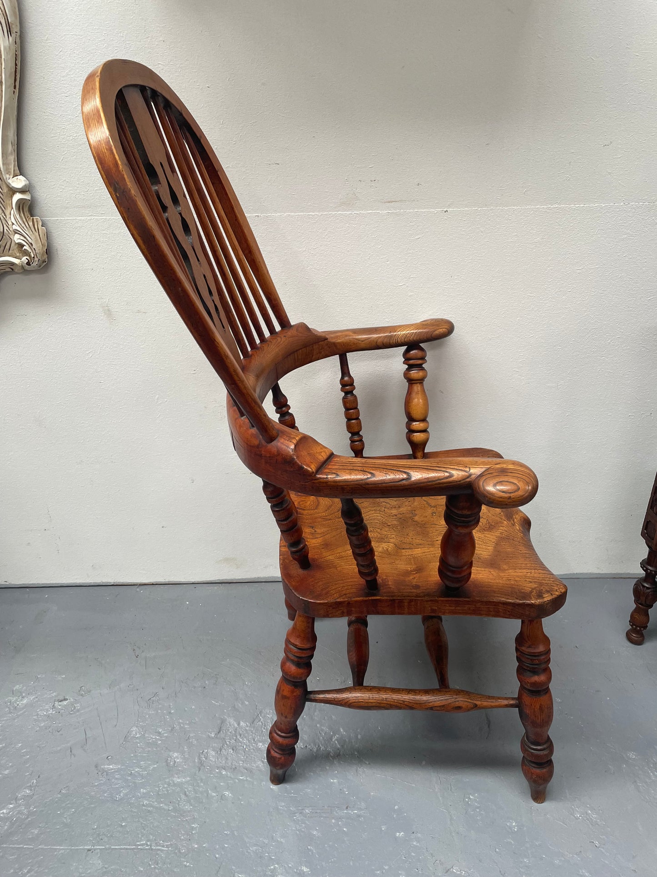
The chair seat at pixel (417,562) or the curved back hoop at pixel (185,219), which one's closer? the curved back hoop
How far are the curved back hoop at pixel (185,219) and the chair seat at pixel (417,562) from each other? 66.2 cm
